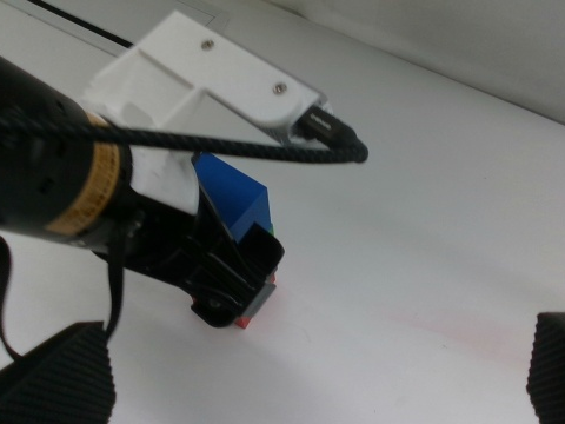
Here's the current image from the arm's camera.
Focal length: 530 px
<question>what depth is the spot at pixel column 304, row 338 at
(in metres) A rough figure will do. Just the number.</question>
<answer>0.44</answer>
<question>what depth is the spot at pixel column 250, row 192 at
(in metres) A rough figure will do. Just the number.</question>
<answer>0.35</answer>
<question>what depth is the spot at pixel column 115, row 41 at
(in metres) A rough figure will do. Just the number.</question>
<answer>0.60</answer>
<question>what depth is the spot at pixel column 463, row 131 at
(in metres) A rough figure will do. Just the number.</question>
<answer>0.55</answer>
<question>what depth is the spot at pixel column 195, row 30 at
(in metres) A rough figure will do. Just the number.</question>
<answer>0.22</answer>
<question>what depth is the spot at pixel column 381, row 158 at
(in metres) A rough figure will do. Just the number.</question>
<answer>0.53</answer>
